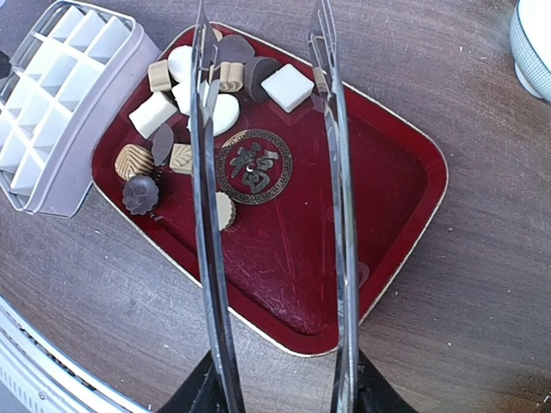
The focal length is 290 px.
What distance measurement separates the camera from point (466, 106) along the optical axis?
0.193m

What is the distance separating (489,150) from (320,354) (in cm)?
19.7

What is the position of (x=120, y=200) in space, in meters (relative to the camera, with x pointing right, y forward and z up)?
(-0.122, 0.202, 0.003)

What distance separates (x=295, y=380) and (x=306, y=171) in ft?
0.492

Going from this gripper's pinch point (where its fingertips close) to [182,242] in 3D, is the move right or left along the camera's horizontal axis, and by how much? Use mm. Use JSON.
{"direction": "left", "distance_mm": 72}

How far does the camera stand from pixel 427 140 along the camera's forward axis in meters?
0.175

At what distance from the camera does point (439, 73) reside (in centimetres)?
19.9

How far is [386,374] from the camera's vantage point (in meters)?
0.176

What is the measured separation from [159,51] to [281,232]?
7.50 inches

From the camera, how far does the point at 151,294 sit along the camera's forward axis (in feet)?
0.669

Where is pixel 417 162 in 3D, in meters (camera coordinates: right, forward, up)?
(0.098, 0.191, 0.030)

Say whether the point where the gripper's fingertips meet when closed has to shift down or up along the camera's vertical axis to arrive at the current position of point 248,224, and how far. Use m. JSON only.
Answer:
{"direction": "up", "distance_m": 0.040}

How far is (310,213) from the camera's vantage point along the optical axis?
196mm

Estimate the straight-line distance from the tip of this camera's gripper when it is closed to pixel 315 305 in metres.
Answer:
0.100

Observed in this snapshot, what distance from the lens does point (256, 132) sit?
0.207 meters

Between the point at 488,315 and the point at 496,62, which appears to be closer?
the point at 488,315

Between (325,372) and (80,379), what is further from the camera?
(80,379)

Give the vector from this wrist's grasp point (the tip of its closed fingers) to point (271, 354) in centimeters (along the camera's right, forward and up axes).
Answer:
(-0.7, 9.6, -5.2)

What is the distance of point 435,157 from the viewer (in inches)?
6.97

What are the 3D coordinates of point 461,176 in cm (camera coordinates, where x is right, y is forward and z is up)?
(13.4, 18.8, 2.0)

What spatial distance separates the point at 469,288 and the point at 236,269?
6.72 inches

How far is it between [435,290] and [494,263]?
0.180ft

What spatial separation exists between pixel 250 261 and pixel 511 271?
0.201m

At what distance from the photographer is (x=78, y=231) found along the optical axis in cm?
22.0
